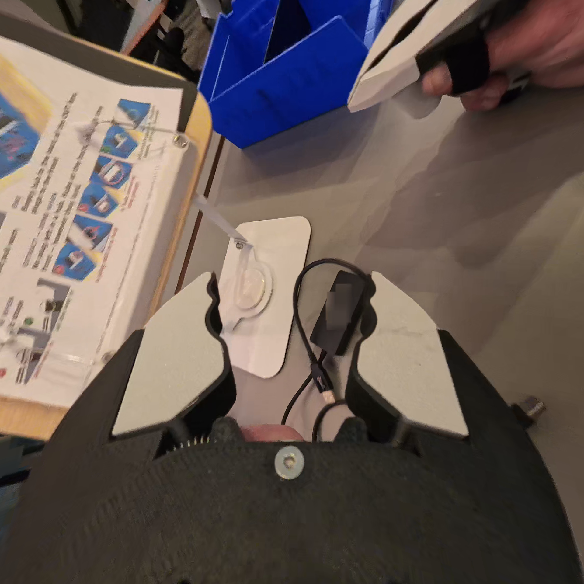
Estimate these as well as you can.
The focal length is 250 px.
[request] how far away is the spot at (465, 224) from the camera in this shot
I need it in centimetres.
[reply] 22.7 cm.
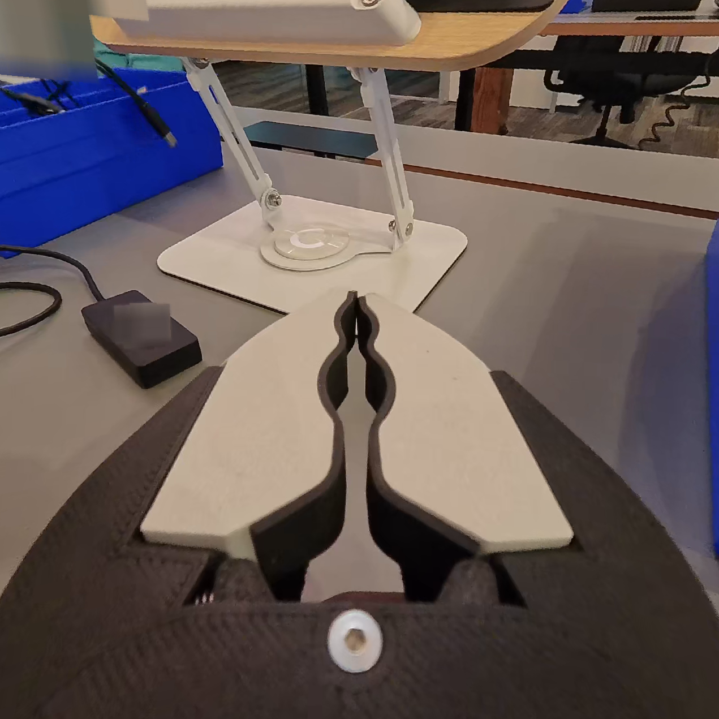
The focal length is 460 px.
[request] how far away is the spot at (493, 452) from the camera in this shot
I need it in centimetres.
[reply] 8.0 cm.
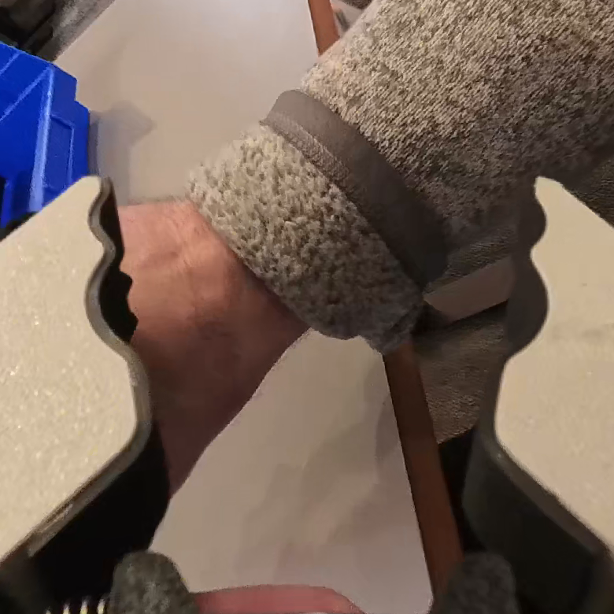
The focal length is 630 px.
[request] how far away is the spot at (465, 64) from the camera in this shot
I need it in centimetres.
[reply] 18.8 cm.
